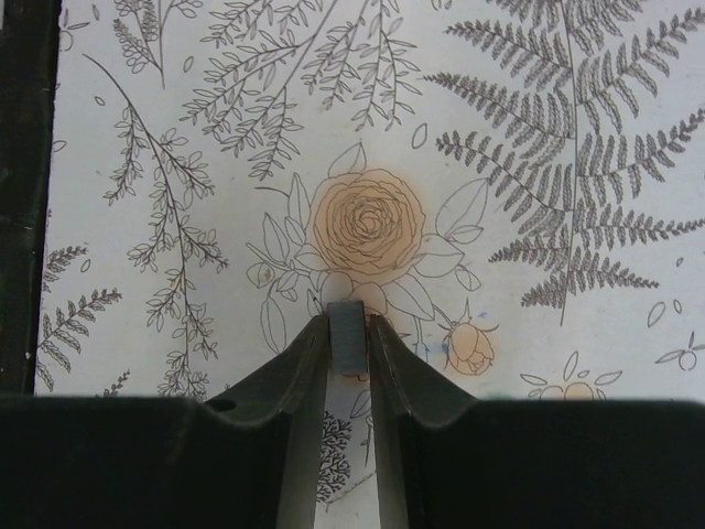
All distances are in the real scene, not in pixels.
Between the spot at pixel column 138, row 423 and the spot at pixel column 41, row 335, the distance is 15.4 cm.
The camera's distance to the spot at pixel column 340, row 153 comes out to 15.1 cm.
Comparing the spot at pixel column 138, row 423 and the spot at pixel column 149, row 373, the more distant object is the spot at pixel column 149, row 373.
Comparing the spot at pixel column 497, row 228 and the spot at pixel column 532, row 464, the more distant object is the spot at pixel column 497, row 228.
